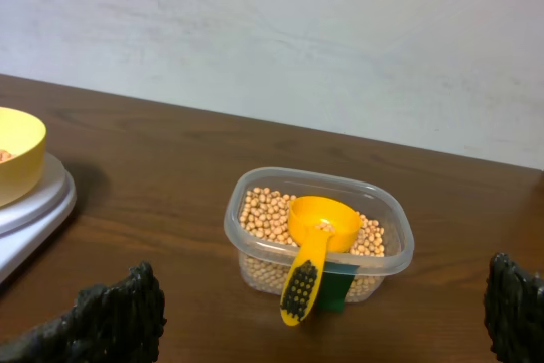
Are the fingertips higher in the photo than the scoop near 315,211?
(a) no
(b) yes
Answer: a
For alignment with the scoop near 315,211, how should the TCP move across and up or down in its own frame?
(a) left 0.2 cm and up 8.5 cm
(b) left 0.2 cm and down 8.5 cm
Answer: b
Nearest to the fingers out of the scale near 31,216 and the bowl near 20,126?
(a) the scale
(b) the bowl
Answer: a
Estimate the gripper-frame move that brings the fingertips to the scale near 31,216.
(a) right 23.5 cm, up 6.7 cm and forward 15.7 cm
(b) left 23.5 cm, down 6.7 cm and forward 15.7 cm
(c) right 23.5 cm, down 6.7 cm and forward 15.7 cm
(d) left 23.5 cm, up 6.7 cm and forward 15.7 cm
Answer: b
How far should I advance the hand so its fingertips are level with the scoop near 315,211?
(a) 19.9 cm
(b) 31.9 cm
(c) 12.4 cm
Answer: a
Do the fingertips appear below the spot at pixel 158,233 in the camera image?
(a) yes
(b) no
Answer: a
